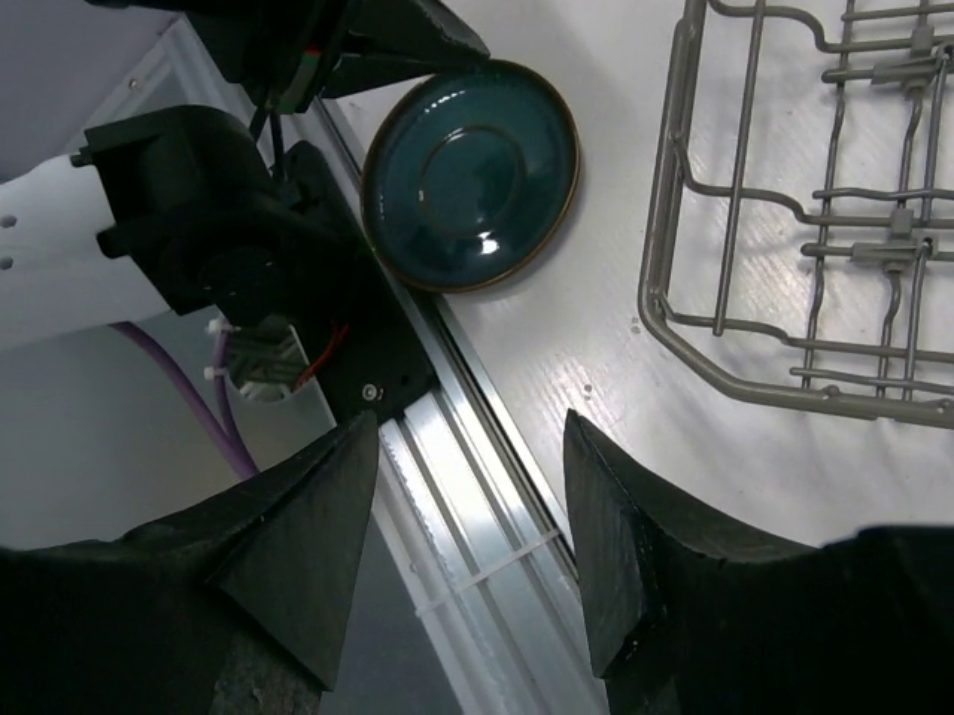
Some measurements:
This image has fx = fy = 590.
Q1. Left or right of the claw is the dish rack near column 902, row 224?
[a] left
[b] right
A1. b

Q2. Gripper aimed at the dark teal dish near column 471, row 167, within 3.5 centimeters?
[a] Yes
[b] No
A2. b

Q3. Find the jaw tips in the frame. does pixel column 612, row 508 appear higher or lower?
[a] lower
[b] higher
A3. a

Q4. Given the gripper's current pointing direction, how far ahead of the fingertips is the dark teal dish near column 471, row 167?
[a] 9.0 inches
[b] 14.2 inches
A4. a

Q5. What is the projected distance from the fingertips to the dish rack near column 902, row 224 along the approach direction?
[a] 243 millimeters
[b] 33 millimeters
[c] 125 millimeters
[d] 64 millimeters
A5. c

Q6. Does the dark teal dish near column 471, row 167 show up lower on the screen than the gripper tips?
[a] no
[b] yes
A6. a

